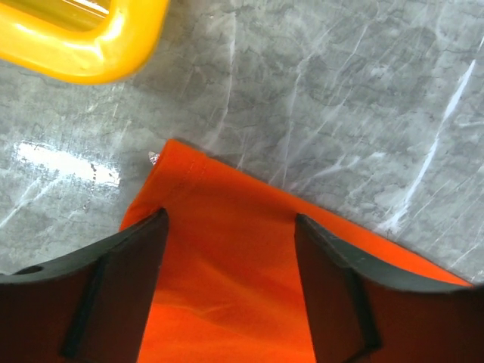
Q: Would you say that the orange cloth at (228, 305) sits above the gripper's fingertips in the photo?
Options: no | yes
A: no
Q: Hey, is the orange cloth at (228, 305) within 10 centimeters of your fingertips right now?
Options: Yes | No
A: Yes
